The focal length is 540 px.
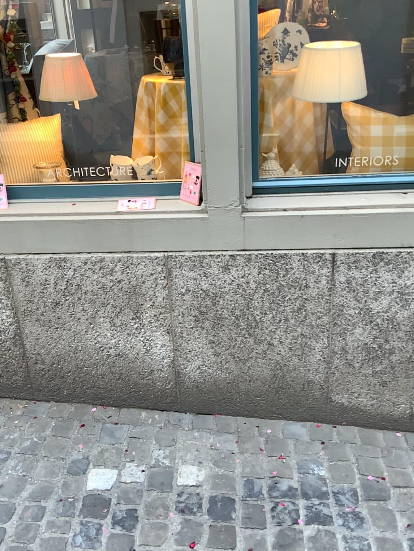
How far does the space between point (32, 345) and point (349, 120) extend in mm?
1565

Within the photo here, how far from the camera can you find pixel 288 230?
1.97 meters

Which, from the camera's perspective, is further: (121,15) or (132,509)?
(121,15)

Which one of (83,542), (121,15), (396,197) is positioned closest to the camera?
(83,542)

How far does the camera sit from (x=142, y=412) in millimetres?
2304

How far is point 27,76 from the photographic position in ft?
7.51

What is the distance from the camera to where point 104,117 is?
356 centimetres

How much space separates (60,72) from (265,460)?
5.46ft

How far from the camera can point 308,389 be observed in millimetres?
2228

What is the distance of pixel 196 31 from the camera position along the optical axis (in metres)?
1.74

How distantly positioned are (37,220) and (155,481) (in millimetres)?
1052

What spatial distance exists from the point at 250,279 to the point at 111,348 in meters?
0.64

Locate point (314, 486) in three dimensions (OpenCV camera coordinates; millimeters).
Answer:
(385, 759, 1987)

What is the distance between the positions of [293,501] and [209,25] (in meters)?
1.62

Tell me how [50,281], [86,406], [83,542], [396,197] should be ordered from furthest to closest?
[86,406], [50,281], [396,197], [83,542]

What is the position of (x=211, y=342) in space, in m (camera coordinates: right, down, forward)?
(0.02, 0.27, 2.17)

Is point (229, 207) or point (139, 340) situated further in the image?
point (139, 340)

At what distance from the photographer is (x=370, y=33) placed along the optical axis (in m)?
2.97

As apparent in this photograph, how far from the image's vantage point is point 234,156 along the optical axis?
1910 millimetres

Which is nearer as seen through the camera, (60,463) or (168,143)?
(60,463)

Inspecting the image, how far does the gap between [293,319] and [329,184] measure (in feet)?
1.75

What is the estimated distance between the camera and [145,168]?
2.23 m

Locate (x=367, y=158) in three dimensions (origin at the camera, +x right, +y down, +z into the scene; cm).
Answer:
(62, -45, 207)
